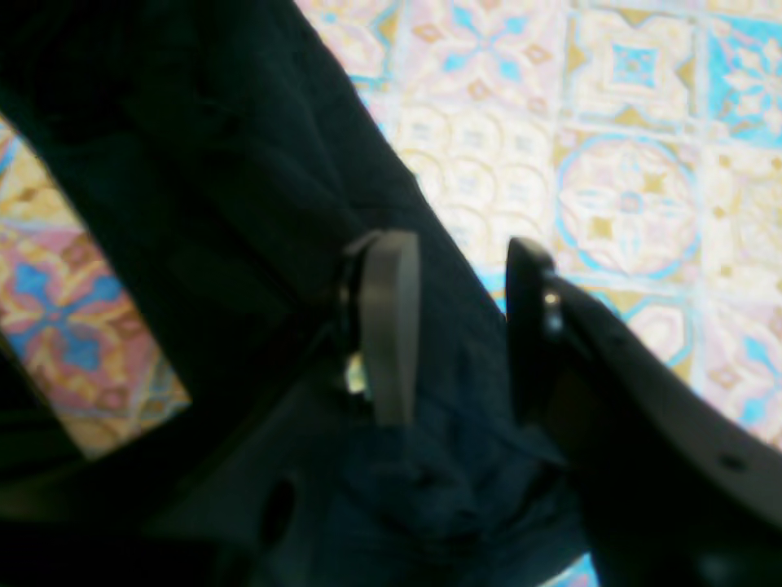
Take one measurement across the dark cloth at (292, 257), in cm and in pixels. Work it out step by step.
Real size: about 14.4 cm
Edge pixels: (161, 347), (413, 176)
Size in the image = sqrt((413 - 161)^2 + (347 - 176)^2) = 305 px
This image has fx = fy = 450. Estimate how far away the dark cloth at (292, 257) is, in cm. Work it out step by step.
Distance from the camera = focal length * real size / size in the image = 450 * 14.4 / 305 = 21.2 cm
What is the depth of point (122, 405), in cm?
19.9
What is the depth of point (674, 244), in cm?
24.4
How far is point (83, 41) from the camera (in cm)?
21.7
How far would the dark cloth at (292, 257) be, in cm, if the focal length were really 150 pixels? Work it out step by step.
Distance from the camera = focal length * real size / size in the image = 150 * 14.4 / 305 = 7.1 cm
